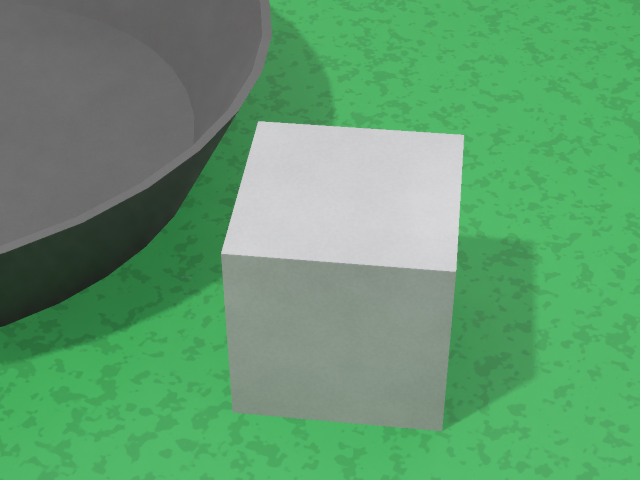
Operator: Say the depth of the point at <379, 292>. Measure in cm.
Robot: Approximately 29.2 centimeters.
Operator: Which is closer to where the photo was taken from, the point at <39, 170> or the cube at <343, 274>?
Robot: It's the cube at <343, 274>.
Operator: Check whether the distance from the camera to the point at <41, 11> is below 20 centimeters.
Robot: No
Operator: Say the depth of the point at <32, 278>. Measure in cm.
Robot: The depth is 33.0 centimeters.
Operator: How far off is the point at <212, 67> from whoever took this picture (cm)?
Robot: I'd say 42.0 centimeters.
